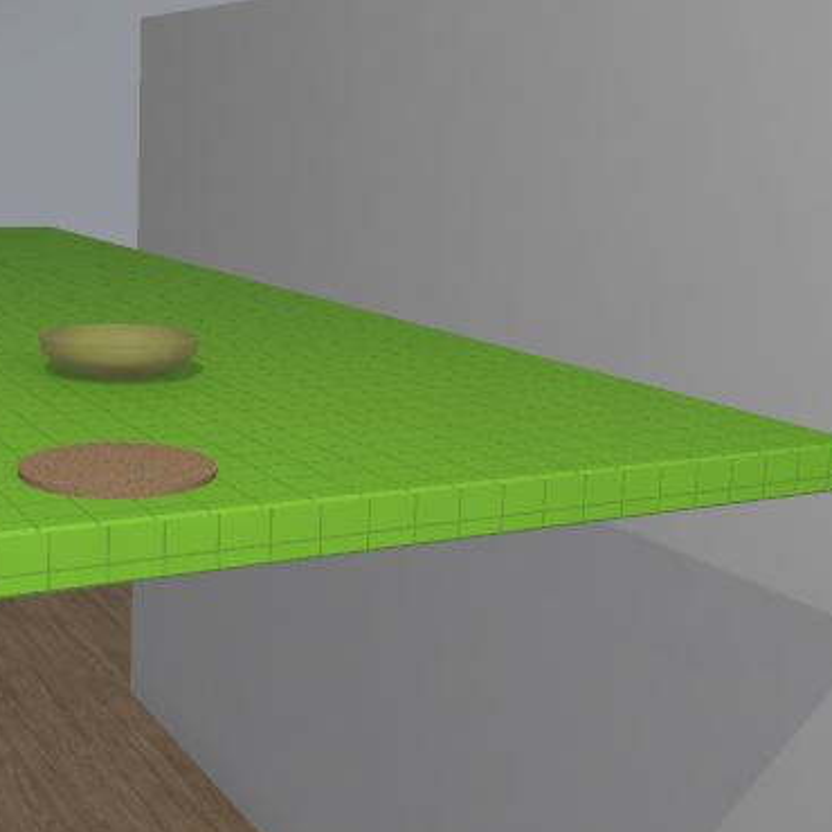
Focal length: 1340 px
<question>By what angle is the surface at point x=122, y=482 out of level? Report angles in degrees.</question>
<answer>2°</answer>
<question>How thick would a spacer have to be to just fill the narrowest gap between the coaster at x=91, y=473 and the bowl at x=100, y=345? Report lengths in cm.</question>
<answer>17.0 cm</answer>
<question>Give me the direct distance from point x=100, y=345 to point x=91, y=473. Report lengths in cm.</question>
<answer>33.5 cm</answer>
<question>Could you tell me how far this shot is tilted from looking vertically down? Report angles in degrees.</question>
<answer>78°</answer>
